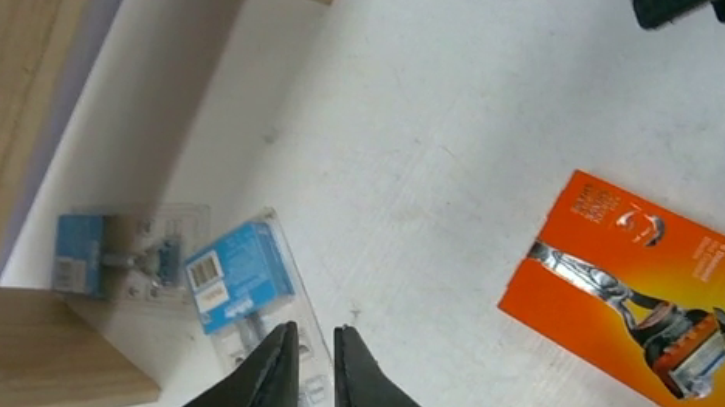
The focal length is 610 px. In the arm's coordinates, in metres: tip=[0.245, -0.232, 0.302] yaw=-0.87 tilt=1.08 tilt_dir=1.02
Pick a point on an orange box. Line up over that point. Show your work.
Orange box: at (705, 324)
Spot straight below the gripper: (549, 335)
Gap right in the image: about 0.083 m
Gap up in the image: about 0.007 m
Image right, in the arm's axes = (cos(yaw), sin(yaw)) = (cos(-0.87), sin(-0.87)) = (0.645, -0.764)
Image up, in the arm's axes = (-sin(yaw), cos(yaw)) = (0.764, 0.645)
Move = gap right * image right + gap up * image up = 0.083 * (0.645, -0.764) + 0.007 * (0.764, 0.645) = (0.059, -0.059) m
Goal = tip + move = (0.245, -0.232) + (0.059, -0.059) = (0.304, -0.291) m
Length of the move = sqrt(0.059^2 + (-0.059)^2) = 0.083 m
Lined up already (within 0.02 m)? 0.083 >= 0.02, so no
